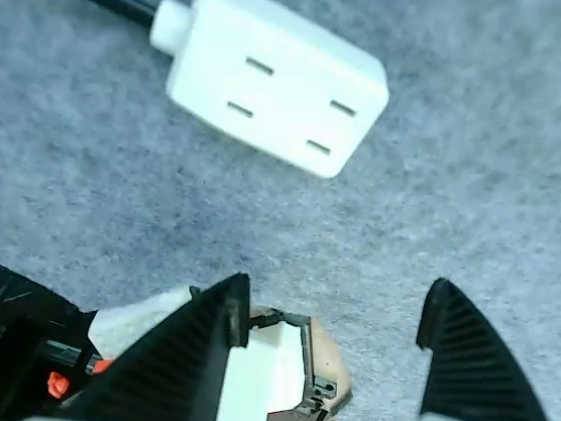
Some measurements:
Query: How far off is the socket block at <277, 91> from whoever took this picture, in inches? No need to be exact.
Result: 4 inches
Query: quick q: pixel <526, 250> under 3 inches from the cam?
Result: No
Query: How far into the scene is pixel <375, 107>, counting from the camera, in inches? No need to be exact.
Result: 4 inches
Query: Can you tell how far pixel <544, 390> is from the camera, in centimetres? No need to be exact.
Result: 21 centimetres
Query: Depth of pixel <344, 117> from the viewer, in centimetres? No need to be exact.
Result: 11 centimetres
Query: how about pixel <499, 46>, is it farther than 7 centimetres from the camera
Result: Yes
